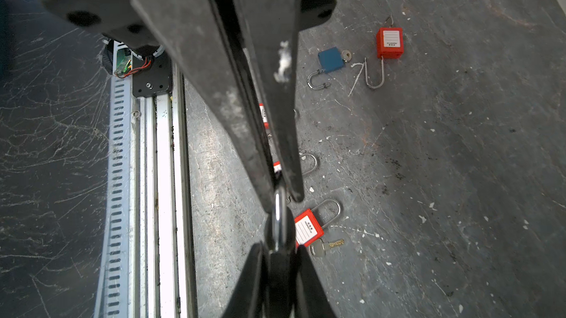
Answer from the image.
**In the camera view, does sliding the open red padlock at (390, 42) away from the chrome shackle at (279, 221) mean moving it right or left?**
right

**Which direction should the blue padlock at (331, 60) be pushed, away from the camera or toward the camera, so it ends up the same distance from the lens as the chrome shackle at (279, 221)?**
toward the camera

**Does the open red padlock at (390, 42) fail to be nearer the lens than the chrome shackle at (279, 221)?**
yes

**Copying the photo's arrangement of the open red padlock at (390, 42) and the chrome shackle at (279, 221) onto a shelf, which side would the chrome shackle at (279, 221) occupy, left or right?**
left

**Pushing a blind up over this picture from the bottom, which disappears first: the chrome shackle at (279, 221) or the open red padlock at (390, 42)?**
the chrome shackle

